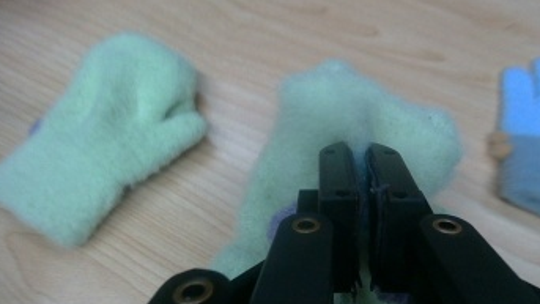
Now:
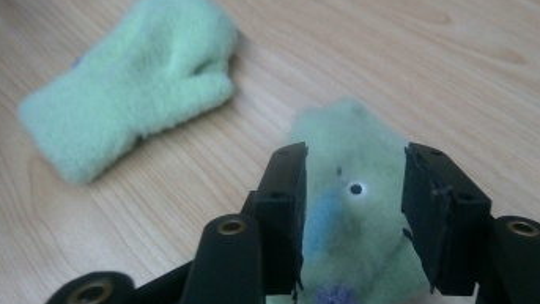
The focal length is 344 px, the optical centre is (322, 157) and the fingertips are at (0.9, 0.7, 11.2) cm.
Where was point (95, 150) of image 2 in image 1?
[86, 210]
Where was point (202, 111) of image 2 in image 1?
[182, 150]
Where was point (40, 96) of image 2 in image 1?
[6, 169]
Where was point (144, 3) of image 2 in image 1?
[95, 58]
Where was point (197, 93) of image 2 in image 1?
[175, 135]
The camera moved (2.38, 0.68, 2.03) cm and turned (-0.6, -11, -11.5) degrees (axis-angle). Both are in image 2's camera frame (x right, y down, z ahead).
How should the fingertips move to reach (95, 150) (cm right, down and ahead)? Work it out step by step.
Match in image 1: (86, 210)
Lens distortion: small
With the camera's turn undone = (86, 210) rotated by (0.6, 11, 11.5) degrees = (168, 164)
Disparity in x = 168 - 95 = 73 px
Pixels from centre = 168 - 322 = -154 px
Depth = (focal length * move right - pixels from centre * move ahead) / disparity = (344 * 2.38 - (-154) * 2.03) / 73 = (818.72 - (-312.62)) / 73 = 1131.34 / 73 = 15.5 cm
Right of the camera = (x - centre x) * depth / focal length = (95 - 322) * 15.5 / 344 = -10.2 cm
Down from the camera = (y - centre y) * depth / focal length = (150 - 157) * 15.5 / 344 = -0.3 cm
From the fingertips = (right, down, depth) - fingertips = (-10.2, -0.3, 15.5) - (0.9, 0.7, 11.2) = (-11.1, -1.0, 4.3) cm
Is that point where the fingertips would close? no
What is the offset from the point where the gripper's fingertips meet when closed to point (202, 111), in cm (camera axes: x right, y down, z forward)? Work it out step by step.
Match in image 1: (182, 150)
Lens distortion: small
With the camera's turn undone = (182, 150) rotated by (0.6, 11, 11.5) degrees = (258, 127)
Disparity in x = 258 - 202 = 56 px
Pixels from centre = 258 - 322 = -64 px
Depth = (focal length * move right - pixels from centre * move ahead) / disparity = (344 * 2.38 - (-64) * 2.03) / 56 = (818.72 - (-129.92)) / 56 = 948.64 / 56 = 16.9 cm
Right of the camera = (x - centre x) * depth / focal length = (202 - 322) * 16.9 / 344 = -5.9 cm
Down from the camera = (y - centre y) * depth / focal length = (111 - 157) * 16.9 / 344 = -2.3 cm
From the fingertips = (right, down, depth) - fingertips = (-5.9, -2.3, 16.9) - (0.9, 0.7, 11.2) = (-6.8, -3.0, 5.7) cm
Is that point where the fingertips would close? no
